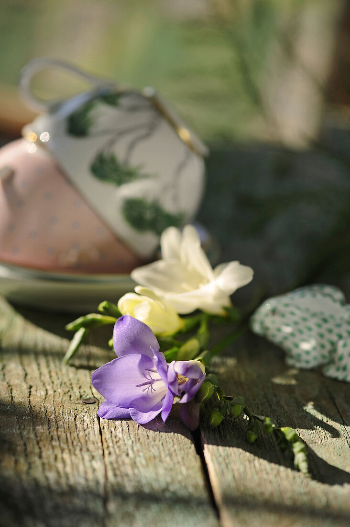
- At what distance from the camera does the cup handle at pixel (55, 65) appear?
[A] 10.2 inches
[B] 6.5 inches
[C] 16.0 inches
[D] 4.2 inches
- C
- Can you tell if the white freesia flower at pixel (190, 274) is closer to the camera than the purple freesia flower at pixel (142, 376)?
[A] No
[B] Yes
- A
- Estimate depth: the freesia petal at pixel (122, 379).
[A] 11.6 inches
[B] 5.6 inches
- A
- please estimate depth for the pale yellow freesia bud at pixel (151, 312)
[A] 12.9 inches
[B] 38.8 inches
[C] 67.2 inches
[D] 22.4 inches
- A
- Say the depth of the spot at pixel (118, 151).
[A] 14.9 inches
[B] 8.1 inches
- A
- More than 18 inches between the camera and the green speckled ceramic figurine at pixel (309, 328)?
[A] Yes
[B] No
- B
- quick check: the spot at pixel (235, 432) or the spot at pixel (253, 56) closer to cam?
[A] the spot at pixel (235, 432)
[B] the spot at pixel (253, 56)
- A
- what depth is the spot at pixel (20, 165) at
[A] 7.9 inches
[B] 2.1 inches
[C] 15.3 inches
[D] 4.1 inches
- C
